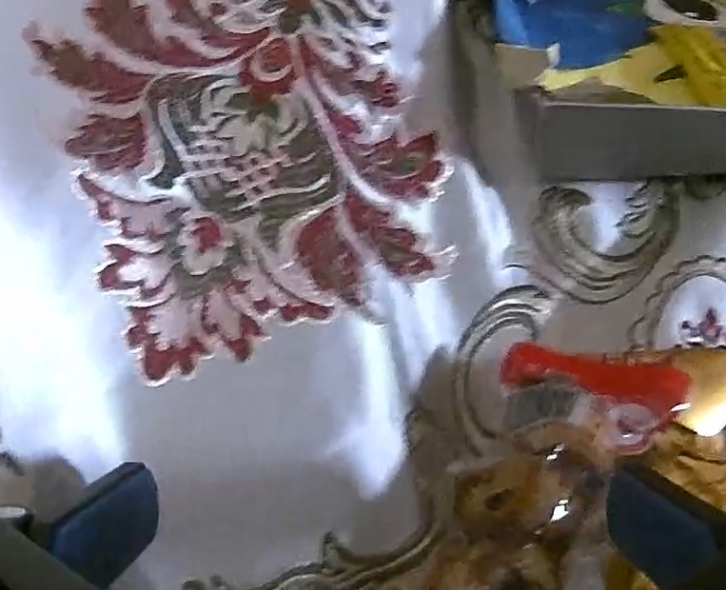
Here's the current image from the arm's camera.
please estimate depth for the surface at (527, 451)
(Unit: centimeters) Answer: Approx. 17.7 centimeters.
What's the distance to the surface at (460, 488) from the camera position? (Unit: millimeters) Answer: Approx. 180 millimeters.
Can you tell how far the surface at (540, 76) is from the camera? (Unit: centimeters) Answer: Approx. 22.4 centimeters.
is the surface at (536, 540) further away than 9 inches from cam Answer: No.
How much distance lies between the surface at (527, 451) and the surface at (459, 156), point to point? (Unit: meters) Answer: Approx. 0.126 meters.
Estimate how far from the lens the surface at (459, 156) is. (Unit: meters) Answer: Approx. 0.262 meters.
